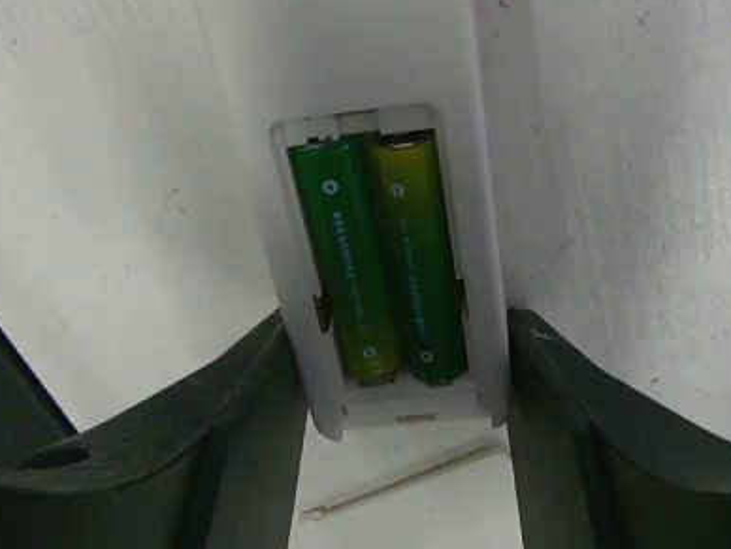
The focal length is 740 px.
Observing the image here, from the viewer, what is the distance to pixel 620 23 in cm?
11.0

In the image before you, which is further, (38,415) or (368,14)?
(38,415)

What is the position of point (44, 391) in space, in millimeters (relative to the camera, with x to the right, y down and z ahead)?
(-79, 29, 190)

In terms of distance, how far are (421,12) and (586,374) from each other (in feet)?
0.18

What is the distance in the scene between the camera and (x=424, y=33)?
3.70 inches

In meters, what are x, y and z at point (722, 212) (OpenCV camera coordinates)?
(0.063, -0.011, 0.125)

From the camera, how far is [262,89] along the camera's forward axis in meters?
0.10

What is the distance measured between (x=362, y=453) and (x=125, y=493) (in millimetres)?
126

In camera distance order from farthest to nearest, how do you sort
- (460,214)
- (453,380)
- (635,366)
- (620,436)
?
(635,366)
(453,380)
(460,214)
(620,436)

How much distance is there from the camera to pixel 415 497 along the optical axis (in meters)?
0.19

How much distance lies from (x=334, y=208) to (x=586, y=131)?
0.04m

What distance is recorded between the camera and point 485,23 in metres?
0.11

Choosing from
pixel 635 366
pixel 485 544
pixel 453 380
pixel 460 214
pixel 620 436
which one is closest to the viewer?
pixel 620 436

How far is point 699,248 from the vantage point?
0.427ft

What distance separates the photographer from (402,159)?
0.10 meters

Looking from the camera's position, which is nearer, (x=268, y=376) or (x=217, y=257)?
(x=268, y=376)

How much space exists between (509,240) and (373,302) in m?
0.03

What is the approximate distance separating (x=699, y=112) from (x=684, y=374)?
0.06 meters

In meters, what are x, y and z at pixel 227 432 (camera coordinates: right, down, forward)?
(-0.016, 0.018, 0.087)

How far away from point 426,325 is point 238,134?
43mm

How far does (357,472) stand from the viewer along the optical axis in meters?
0.18

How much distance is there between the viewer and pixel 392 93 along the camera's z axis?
0.325 feet
